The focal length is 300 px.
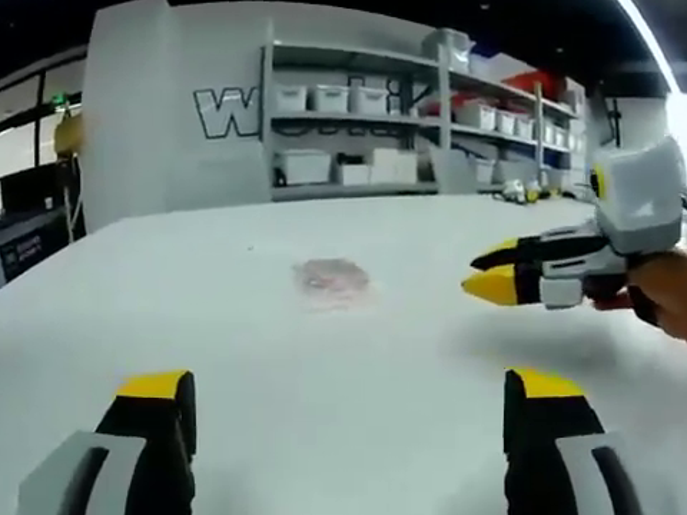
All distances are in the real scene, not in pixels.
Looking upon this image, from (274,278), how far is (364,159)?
2658mm

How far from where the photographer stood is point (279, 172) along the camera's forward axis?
2.478m

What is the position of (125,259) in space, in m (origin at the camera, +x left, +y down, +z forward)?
(0.391, 0.009, 0.441)

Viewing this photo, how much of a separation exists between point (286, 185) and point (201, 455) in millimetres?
2415

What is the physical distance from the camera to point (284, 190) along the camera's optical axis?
2330 millimetres

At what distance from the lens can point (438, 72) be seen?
2.485 metres

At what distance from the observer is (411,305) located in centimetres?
29.8

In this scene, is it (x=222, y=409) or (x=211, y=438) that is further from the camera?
(x=222, y=409)

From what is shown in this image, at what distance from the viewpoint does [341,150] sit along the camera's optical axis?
2.907 m

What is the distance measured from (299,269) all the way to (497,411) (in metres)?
0.298

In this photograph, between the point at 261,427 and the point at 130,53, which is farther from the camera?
the point at 130,53

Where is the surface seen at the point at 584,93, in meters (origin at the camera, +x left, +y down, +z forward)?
(-4.073, -2.704, 3.311)

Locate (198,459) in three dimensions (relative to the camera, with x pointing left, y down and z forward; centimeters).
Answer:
(7.8, 10.9, 12.2)

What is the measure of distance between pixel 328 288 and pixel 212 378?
17.6 centimetres

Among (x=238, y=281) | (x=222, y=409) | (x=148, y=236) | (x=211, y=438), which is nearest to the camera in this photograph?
(x=211, y=438)

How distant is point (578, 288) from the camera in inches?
6.29

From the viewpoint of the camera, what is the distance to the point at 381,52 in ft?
7.148

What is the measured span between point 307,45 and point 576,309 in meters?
2.443

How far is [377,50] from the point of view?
2159mm

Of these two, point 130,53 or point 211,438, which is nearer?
point 211,438

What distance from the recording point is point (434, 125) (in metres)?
2.541

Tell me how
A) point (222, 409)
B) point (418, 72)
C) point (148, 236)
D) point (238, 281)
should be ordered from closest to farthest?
point (222, 409) < point (238, 281) < point (148, 236) < point (418, 72)

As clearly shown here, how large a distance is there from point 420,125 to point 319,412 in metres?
2.989
